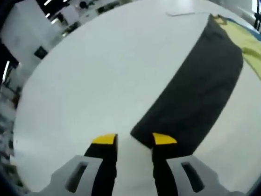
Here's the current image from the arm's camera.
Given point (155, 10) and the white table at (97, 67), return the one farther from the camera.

Point (155, 10).

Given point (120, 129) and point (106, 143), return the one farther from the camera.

Point (120, 129).

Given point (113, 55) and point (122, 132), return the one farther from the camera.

Point (113, 55).

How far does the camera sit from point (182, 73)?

Approximately 14.6 cm.

